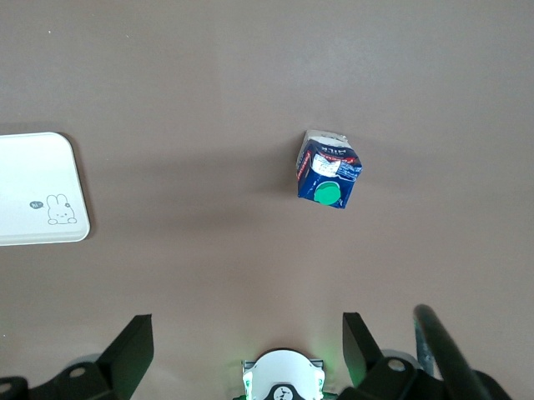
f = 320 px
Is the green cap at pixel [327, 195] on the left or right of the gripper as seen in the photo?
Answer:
right
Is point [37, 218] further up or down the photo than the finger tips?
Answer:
up
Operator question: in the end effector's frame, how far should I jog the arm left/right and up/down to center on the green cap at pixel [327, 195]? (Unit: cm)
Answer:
9.0 right and 3.7 up
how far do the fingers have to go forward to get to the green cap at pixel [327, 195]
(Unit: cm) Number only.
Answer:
26.4
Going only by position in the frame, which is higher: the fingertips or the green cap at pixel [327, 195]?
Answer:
the green cap at pixel [327, 195]
